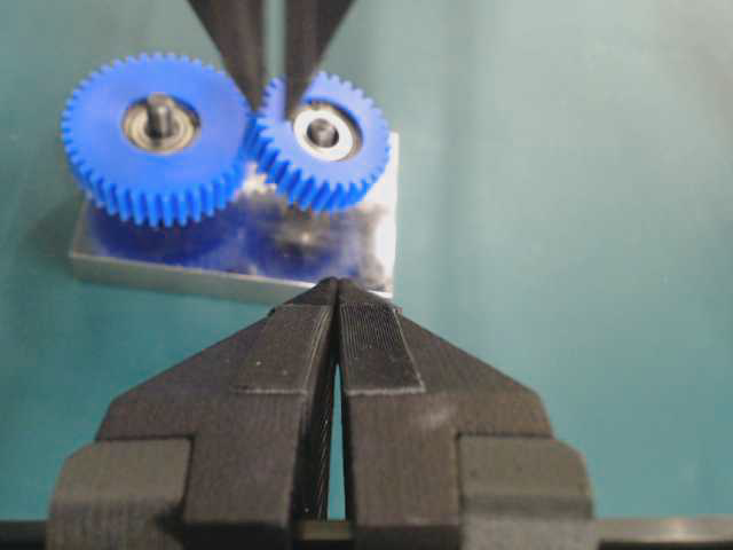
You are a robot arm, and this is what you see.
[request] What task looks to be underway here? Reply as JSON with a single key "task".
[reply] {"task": "assembling gears onto shafts on a metal base"}
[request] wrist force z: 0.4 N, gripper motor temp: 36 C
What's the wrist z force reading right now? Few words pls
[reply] 0.4 N
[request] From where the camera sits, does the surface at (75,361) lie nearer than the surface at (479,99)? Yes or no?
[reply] yes
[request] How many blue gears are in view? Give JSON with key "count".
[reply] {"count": 2}
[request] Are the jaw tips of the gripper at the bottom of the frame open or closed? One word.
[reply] Closed
